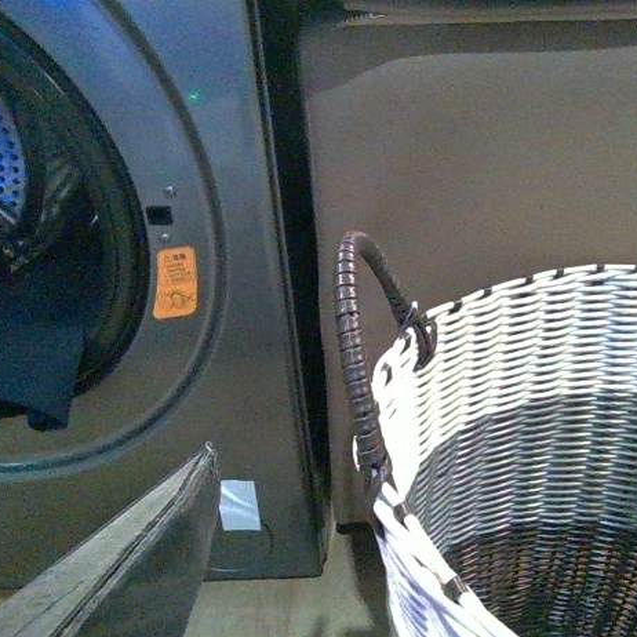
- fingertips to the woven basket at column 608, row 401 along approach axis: 30 cm
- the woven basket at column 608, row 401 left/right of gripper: right
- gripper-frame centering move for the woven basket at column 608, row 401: 18 cm right / 21 cm down
